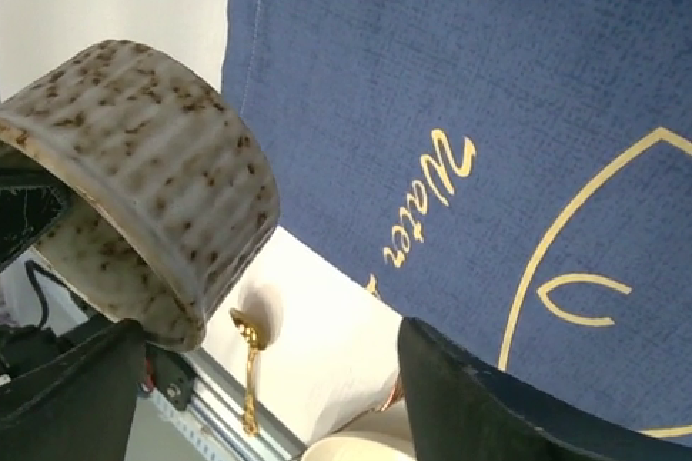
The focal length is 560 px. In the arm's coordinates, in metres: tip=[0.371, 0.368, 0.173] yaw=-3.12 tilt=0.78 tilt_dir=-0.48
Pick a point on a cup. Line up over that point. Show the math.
Cup: pixel (133, 171)
Going straight down, the gripper lands at: (492, 166)
Gap right in the image ≈ -0.005 m
Gap up in the image ≈ 0.052 m
Image right, in the arm's axes = (cos(yaw), sin(yaw)) = (cos(-3.12), sin(-3.12)) = (-1.000, -0.022)
Image up, in the arm's axes = (-sin(yaw), cos(yaw)) = (0.022, -1.000)
Move = gap right × image right + gap up × image up = -0.005 × (-1.000, -0.022) + 0.052 × (0.022, -1.000) = (0.006, -0.052) m
Target = tip + move = (0.371, 0.368) + (0.006, -0.052) = (0.377, 0.316) m
Distance to move = √(0.006² + (-0.052)²) = 0.052 m
Already lined up (within 0.02 m)? 0.052 ≥ 0.02, so no
